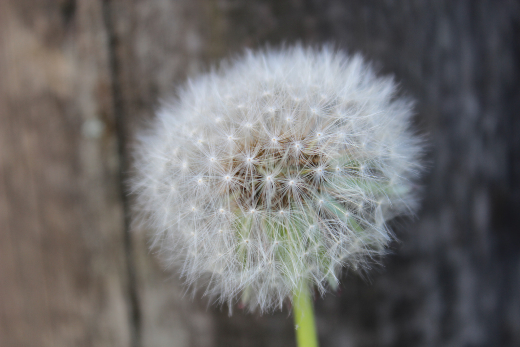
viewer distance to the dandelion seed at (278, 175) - 5.2 cm
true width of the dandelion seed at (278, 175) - 4.4 cm
